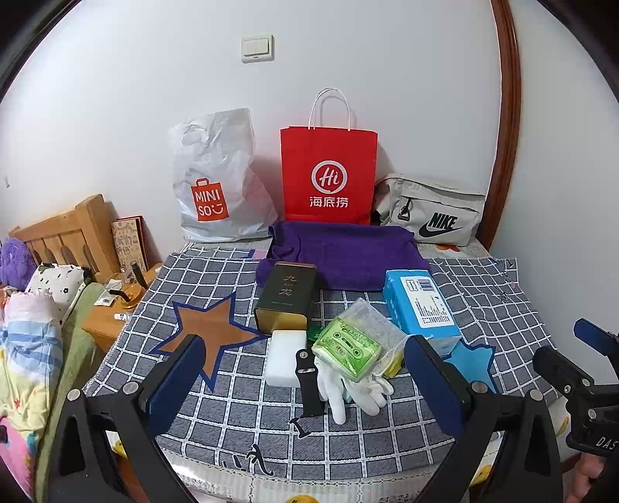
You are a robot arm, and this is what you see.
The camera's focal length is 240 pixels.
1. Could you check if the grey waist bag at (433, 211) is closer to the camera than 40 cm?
No.
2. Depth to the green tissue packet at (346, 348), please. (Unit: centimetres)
Around 26.9 cm.
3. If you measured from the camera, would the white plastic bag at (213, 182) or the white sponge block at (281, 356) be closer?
The white sponge block.
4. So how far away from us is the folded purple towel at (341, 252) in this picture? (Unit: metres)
Around 0.553 m.
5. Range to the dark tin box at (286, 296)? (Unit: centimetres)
Around 35.2 cm.
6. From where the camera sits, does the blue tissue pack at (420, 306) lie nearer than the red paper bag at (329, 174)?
Yes.
